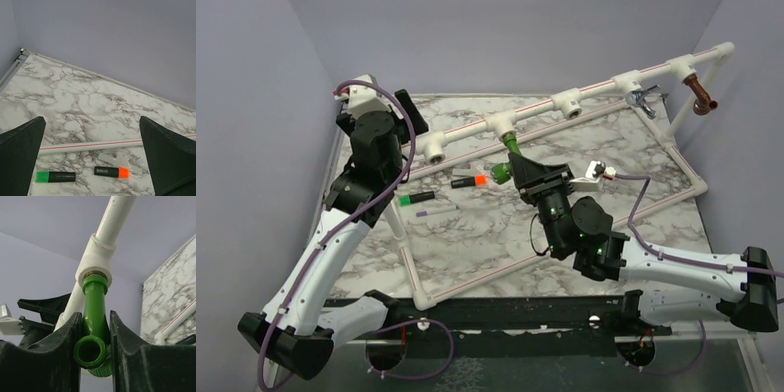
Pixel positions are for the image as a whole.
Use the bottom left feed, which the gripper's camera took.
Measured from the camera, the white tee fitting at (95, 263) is 16.3 centimetres away.
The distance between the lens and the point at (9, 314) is 34.7 centimetres.
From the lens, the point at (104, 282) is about 15.8 centimetres away.
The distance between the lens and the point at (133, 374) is 4.4 centimetres.
